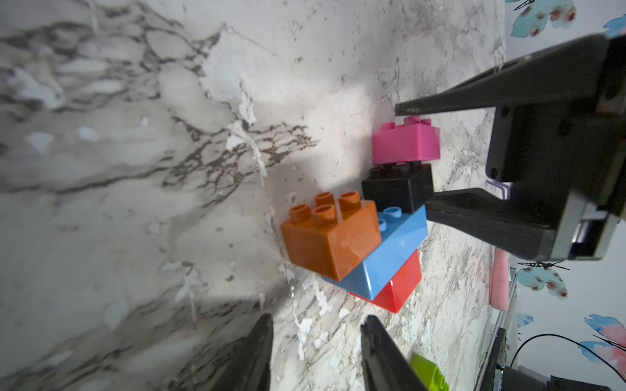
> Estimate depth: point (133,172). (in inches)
About 2.7in.
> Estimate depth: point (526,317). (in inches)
About 23.2in.
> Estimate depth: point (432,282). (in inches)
About 8.6in.
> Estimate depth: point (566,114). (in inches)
About 4.0in.
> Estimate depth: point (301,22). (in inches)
About 4.2in.
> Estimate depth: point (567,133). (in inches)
About 4.0in.
